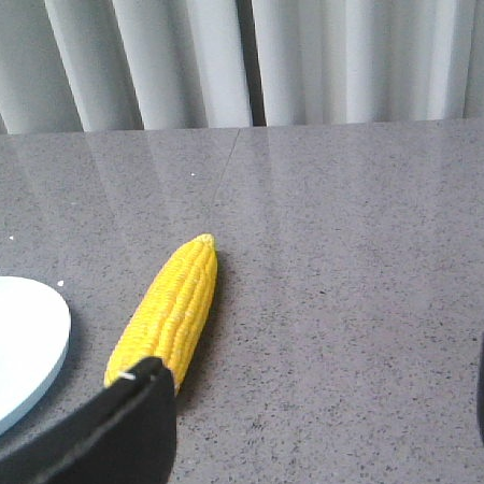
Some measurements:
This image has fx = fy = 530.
the corn lateral displacement from the gripper axis (m; use signs: + is left): 0.106
the plate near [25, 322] lateral displacement from the gripper axis (m; positive means left): 0.233
remaining stroke from the jaw tips to the corn (m): 0.212
